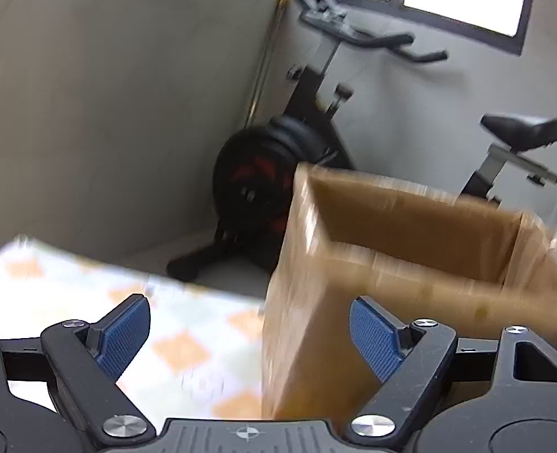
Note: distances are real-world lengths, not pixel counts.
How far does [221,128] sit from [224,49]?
0.292m

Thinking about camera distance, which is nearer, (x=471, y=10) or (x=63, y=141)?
(x=63, y=141)

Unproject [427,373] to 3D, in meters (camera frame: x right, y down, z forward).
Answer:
(0.031, 0.030, 0.081)

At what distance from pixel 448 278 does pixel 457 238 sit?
0.167ft

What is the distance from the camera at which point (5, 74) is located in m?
0.825

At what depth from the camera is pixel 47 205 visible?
1088 millimetres

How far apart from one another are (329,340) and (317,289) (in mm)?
38

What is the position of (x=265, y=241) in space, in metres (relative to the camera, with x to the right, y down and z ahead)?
(-0.043, 0.053, 1.488)

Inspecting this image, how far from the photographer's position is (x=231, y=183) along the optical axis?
4.720ft

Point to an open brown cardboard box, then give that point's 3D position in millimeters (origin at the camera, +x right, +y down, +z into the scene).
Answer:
[402, 272], at (77, 29, 261)

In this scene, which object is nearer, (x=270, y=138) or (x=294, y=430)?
(x=294, y=430)

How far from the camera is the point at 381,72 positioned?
4.415 feet

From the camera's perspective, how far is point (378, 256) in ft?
1.543

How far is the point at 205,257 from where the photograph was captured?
1.557 metres

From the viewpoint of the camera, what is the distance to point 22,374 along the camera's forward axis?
0.284ft

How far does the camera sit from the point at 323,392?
0.982 ft

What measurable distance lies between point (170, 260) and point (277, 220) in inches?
17.33

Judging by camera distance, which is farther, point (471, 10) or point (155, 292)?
point (471, 10)
